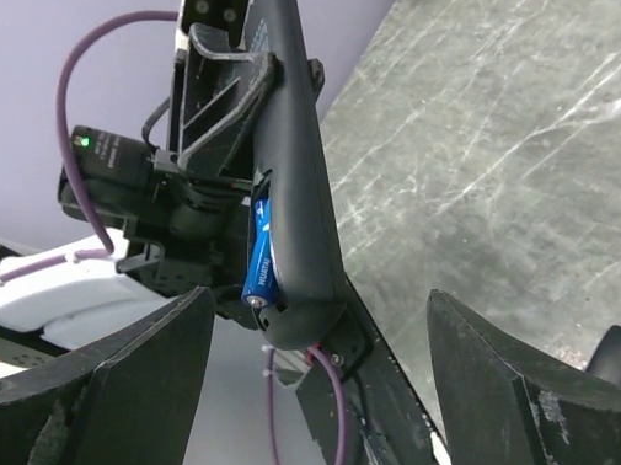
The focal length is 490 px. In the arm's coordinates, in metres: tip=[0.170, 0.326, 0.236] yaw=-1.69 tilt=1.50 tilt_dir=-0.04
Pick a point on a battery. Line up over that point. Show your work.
Battery: at (261, 255)
Going straight down, the gripper lands at: (325, 301)
Gap right in the picture ≈ -0.020 m
Gap up in the picture ≈ 0.022 m
Picture right, in the arm's axes = (cos(yaw), sin(yaw)) = (cos(-1.69), sin(-1.69)) = (-0.119, -0.993)
Picture up, in the arm's axes = (-sin(yaw), cos(yaw)) = (0.993, -0.119)
Move = gap right × picture right + gap up × picture up = -0.020 × (-0.119, -0.993) + 0.022 × (0.993, -0.119) = (0.024, 0.017) m
Target = tip + move = (0.170, 0.326) + (0.024, 0.017) = (0.194, 0.343) m
Length of the move = √(0.024² + 0.017²) = 0.029 m
Already lined up (within 0.02 m)? 0.029 ≥ 0.02, so no
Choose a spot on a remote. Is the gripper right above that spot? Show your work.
Remote: at (296, 181)
Going straight down, the gripper lands at: (325, 301)
Gap right in the picture ≈ -0.003 m
Gap up in the picture ≈ 0.046 m
Picture right, in the arm's axes = (cos(yaw), sin(yaw)) = (cos(-1.69), sin(-1.69)) = (-0.119, -0.993)
Picture up, in the arm's axes = (-sin(yaw), cos(yaw)) = (0.993, -0.119)
Move = gap right × picture right + gap up × picture up = -0.003 × (-0.119, -0.993) + 0.046 × (0.993, -0.119) = (0.046, -0.002) m
Target = tip + move = (0.170, 0.326) + (0.046, -0.002) = (0.216, 0.324) m
Length of the move = √(0.046² + (-0.002)²) = 0.046 m
Lined up (within 0.02 m)? 0.046 ≥ 0.02, so no
